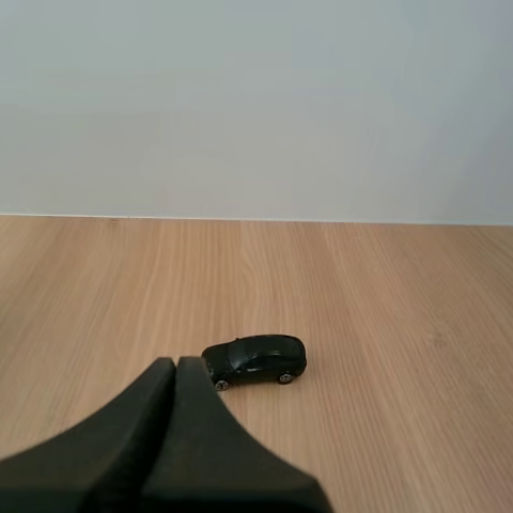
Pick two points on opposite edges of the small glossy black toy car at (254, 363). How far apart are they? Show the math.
Real size: about 2.6 cm
Endpoints: (252, 337), (256, 379)
Size in pixels = sqrt((256 - 252)^2 + (379 - 337)^2) = 42 px
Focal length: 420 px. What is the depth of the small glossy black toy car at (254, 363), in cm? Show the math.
Depth = focal length * real size / size in pixels = 420 * 2.6 / 42 = 26.0 cm
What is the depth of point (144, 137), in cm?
37.9
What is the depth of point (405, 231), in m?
0.418
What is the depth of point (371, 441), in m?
0.233
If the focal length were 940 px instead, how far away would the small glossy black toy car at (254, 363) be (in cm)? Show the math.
Depth = focal length * real size / size in pixels = 940 * 2.6 / 42 = 58.2 cm
